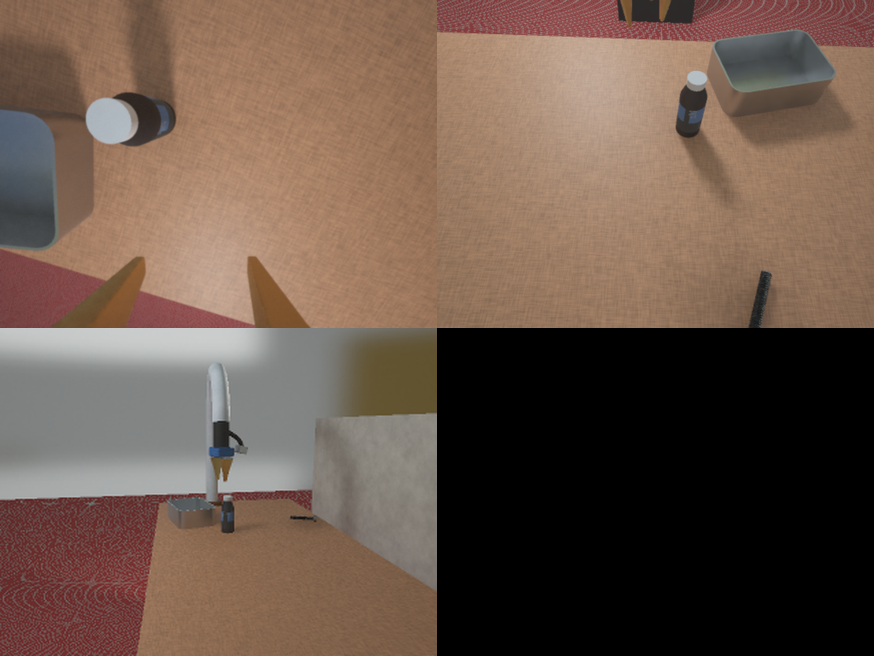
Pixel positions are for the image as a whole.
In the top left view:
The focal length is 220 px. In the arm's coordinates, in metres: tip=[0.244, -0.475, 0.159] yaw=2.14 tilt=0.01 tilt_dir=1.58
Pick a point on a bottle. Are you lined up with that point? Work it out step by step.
Bottle: pixel (129, 120)
Spot straight below the gripper: (210, 164)
Gap right in the image ≈ -0.050 m
Gap up in the image ≈ 0.059 m
Image right, in the arm's axes = (cos(yaw), sin(yaw)) = (cos(2.14), sin(2.14)) = (-0.539, 0.842)
Image up, in the arm's axes = (-sin(yaw), cos(yaw)) = (-0.842, -0.539)
Move = gap right · image right + gap up · image up = -0.050 · (-0.539, 0.842) + 0.059 · (-0.842, -0.539) = (-0.023, -0.074) m
Goal = tip + move = (0.244, -0.475) + (-0.023, -0.074) = (0.221, -0.549) m
Distance to move = √((-0.023)² + (-0.074)²) = 0.077 m
Lined up (within 0.02 m)? 0.077 ≥ 0.02, so no
